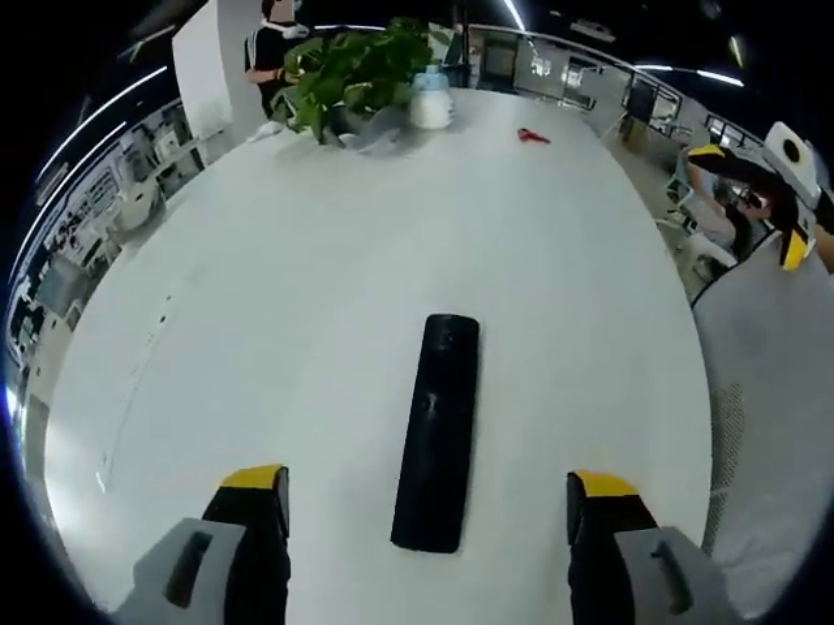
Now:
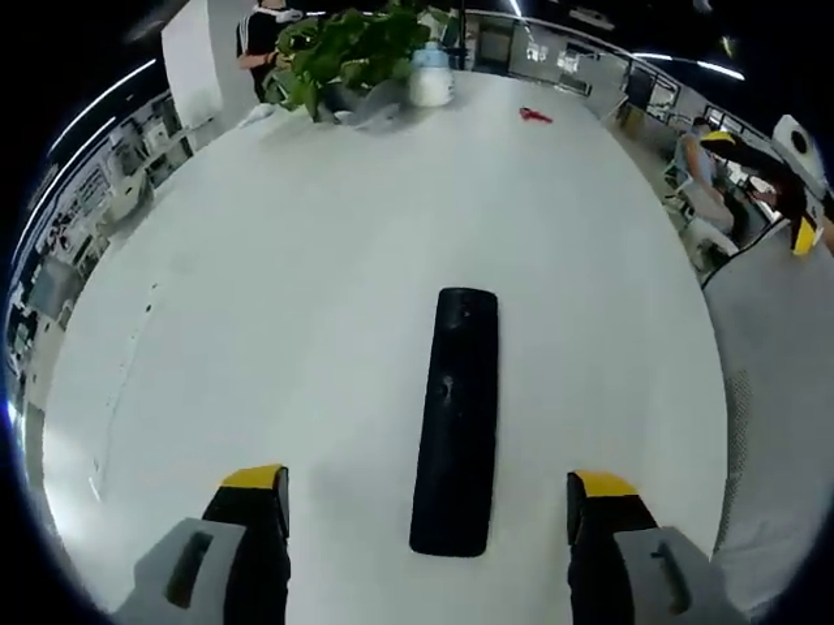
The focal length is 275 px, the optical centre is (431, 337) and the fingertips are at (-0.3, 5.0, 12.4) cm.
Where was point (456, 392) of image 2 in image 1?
[439, 406]
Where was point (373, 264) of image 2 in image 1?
[371, 287]
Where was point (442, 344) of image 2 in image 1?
[428, 362]
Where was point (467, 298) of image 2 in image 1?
[451, 324]
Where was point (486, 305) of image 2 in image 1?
[469, 330]
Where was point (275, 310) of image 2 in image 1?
[281, 326]
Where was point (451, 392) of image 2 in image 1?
[434, 406]
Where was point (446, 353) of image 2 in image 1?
[431, 371]
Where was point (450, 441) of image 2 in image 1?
[430, 448]
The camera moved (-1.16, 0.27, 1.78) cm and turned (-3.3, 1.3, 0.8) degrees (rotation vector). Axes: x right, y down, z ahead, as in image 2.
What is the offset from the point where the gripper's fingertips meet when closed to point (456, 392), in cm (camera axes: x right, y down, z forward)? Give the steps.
Match in image 1: (439, 406)
Lens distortion: small
With the camera's turn undone = (439, 406) rotated by (3.3, -1.3, -0.8) degrees = (434, 389)
Shift in x = 434 - 456 = -22 px
Pixels from centre = 434 - 431 = 3 px
Depth = (focal length · move right - pixels from centre · move ahead) / shift = (275 · (-1.16) - 3 · 1.78) / (-22) = (-319 - 5.34) / (-22) = -324.34 / (-22) = 14.7 cm
Right of the camera = (x - centre x) · depth / focal length = (456 - 431) · 14.7 / 275 = 1.3 cm
Down from the camera = (y - centre y) · depth / focal length = (392 - 337) · 14.7 / 275 = 2.9 cm
From the fingertips = (right, down, depth) - fingertips = (1.3, 2.9, 14.7) - (-0.3, 5.0, 12.4) = (1.6, -2.1, 2.3) cm
Would closing now pinch that exact spot? no
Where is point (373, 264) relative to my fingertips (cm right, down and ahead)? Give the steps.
Match in image 1: (371, 287)
Lens distortion: small
With the camera's turn undone = (371, 287) rotated by (3.3, -1.3, -0.8) degrees = (363, 271)
Shift in x = 363 - 373 = -10 px
Pixels from centre = 363 - 431 = -68 px
Depth = (focal length · move right - pixels from centre · move ahead) / shift = (275 · (-1.16) - (-68) · 1.78) / (-10) = (-319 - (-121.04)) / (-10) = -197.96 / (-10) = 19.8 cm
Right of the camera ≈ -4.4 cm
Down from the camera ≈ -5.4 cm
From the fingertips = (right, down, depth) - fingertips = (-4.4, -5.4, 19.8) - (-0.3, 5.0, 12.4) = (-4.1, -10.4, 7.4) cm
Would closing now pinch that exact spot? no
